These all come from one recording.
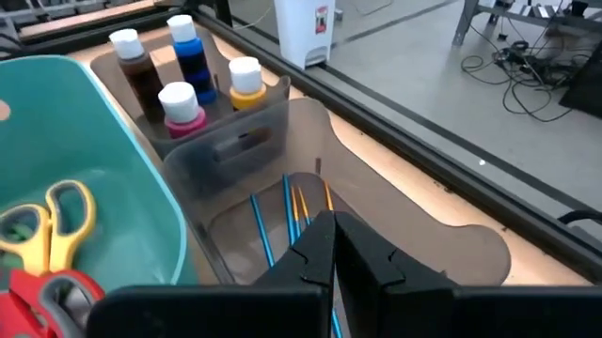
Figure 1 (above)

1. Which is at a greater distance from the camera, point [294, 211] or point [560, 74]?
Point [560, 74].
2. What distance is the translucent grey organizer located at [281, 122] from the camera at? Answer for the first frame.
27.1cm.
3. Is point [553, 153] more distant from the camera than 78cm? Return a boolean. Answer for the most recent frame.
True
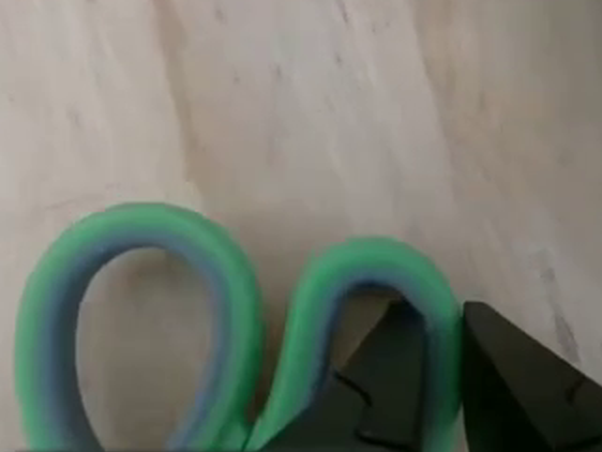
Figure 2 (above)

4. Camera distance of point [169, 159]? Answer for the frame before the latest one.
22.4cm.
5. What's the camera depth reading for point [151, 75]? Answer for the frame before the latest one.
34.3cm.
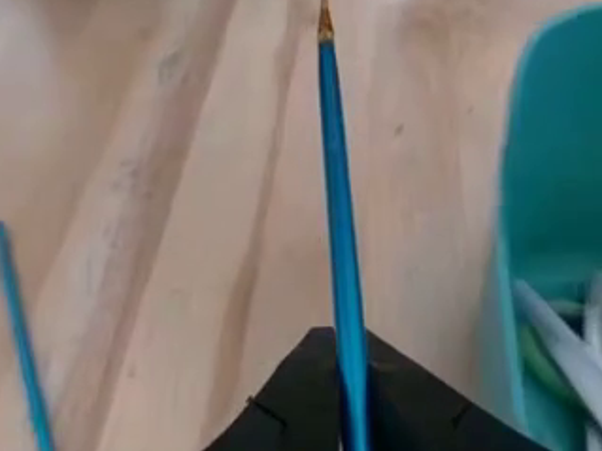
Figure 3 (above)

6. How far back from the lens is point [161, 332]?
25.5cm.
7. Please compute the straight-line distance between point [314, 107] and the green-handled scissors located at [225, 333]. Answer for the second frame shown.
4.7cm.
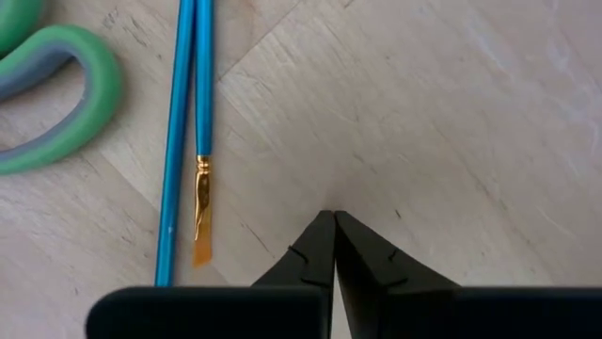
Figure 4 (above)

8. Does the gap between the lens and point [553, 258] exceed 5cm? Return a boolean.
True
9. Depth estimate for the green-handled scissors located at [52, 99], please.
9.4cm.
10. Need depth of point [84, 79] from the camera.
9.1cm.
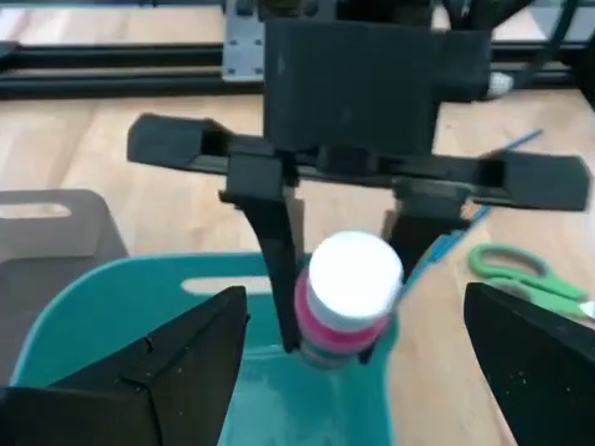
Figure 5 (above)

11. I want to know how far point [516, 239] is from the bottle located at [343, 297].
31.8cm.
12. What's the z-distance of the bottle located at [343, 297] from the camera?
11.6cm.
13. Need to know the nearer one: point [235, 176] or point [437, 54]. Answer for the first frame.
Point [235, 176].
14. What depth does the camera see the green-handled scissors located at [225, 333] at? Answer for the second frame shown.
10.2cm.
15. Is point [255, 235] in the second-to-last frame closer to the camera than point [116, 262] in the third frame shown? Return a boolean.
True
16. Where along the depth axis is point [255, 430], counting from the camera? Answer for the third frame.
6.6cm.
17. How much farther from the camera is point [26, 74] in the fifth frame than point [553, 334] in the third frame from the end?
22.1cm.
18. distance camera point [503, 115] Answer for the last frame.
45.8cm.
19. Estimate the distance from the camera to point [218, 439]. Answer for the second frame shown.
10.0cm.
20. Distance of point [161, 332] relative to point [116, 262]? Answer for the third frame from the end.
4.5cm.
